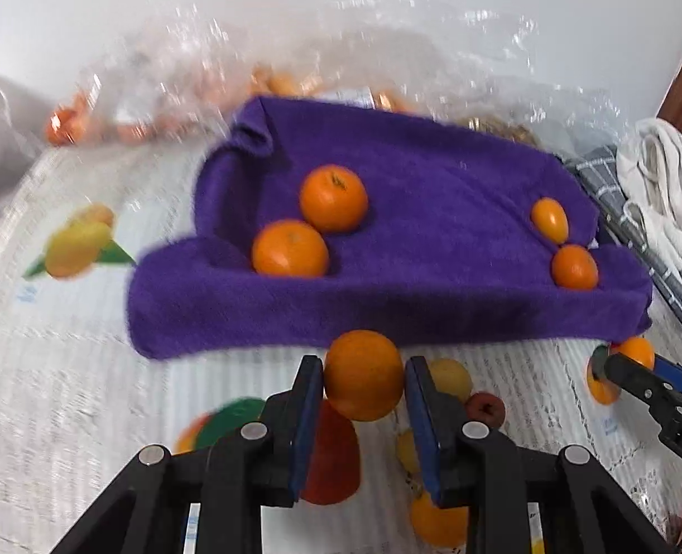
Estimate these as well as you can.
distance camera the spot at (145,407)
5.2 in

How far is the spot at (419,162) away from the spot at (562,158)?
10.0 in

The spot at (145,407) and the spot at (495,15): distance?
17.9 in

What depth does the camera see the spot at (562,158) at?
15.0 in

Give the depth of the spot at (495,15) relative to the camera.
10.5 in

